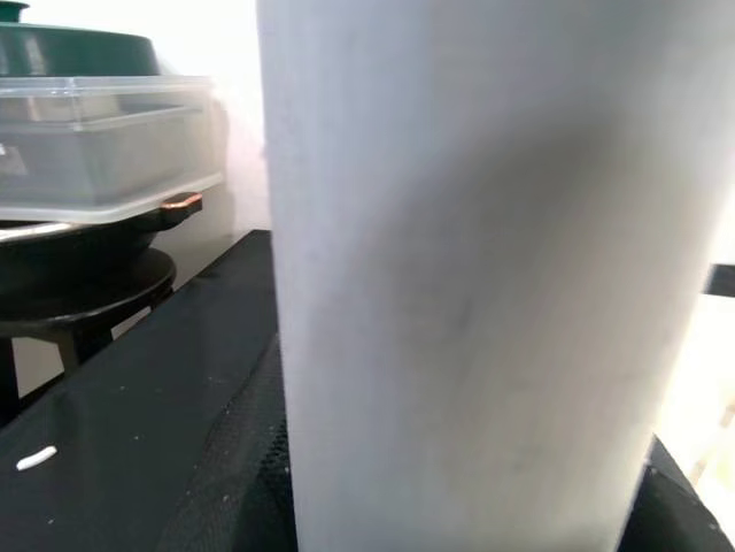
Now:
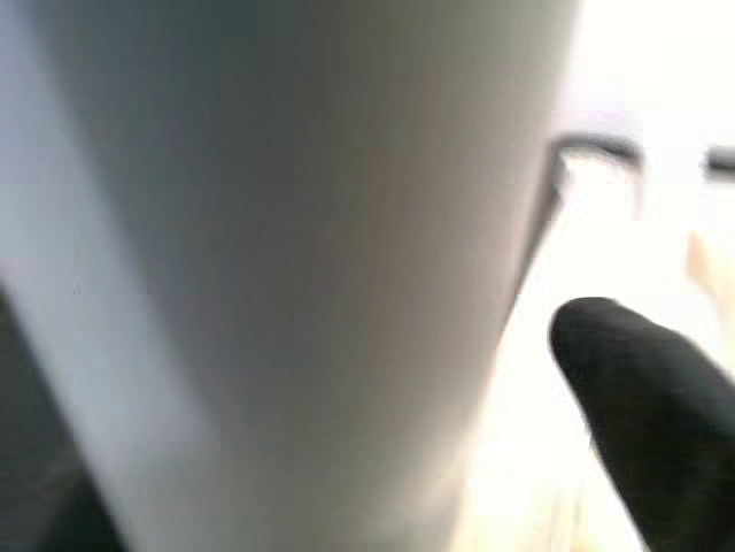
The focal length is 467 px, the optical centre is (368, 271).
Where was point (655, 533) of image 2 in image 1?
on the gripper
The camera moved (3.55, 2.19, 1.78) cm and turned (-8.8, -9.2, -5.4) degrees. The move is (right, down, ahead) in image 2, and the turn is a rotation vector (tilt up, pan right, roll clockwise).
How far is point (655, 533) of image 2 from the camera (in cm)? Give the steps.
Same point in image 1: it moves with the camera, so can't triangulate
Depth by eye ≈ 6.7 cm
